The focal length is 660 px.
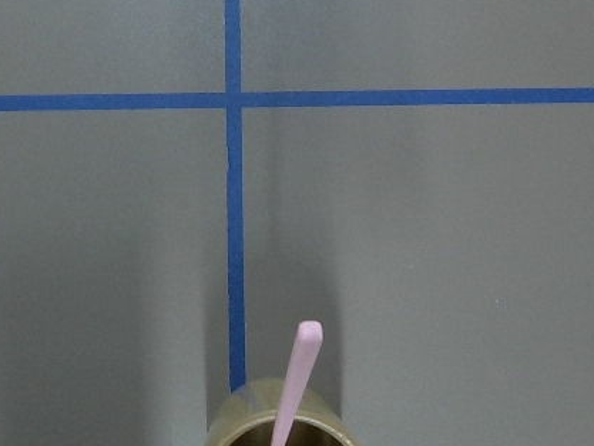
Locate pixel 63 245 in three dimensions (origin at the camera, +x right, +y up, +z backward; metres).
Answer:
(-0.146, -0.014, -0.408)

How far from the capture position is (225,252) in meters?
0.41

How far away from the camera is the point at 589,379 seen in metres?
0.42

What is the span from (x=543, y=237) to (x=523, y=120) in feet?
0.25

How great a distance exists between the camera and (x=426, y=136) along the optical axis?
0.43 metres

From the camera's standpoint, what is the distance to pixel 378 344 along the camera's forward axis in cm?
41.2

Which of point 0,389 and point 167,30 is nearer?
point 0,389

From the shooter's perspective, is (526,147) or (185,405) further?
(526,147)

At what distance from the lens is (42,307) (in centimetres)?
40.3

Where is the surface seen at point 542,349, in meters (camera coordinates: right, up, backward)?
(0.154, -0.080, -0.417)

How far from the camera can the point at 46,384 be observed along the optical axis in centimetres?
39.8

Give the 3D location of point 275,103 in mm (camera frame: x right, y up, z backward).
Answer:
(-14, 77, -425)

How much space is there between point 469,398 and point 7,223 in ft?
1.01

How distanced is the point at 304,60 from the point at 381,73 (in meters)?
0.05

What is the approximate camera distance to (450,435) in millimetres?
408

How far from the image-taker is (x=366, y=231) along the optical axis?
0.42 m

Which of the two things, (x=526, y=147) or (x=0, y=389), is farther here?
(x=526, y=147)

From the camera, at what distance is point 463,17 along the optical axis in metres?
0.44

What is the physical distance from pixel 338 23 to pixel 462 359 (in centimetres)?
23.0

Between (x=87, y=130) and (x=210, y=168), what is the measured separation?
0.08 metres

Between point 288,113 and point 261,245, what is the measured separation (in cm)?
8.7
